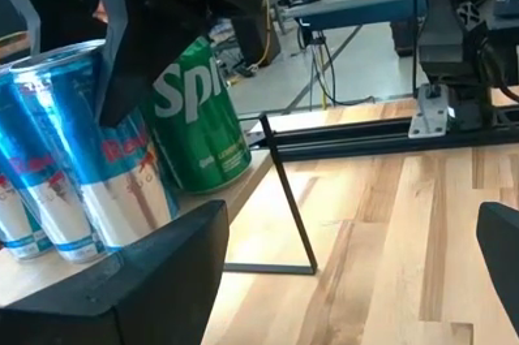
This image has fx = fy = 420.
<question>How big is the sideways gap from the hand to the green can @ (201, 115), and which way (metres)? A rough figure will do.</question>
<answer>Left by 0.09 metres.</answer>
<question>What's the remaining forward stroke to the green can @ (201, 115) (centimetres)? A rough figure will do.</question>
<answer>19 centimetres.</answer>
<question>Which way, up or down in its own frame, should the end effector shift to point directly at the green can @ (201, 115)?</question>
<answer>Down.</answer>
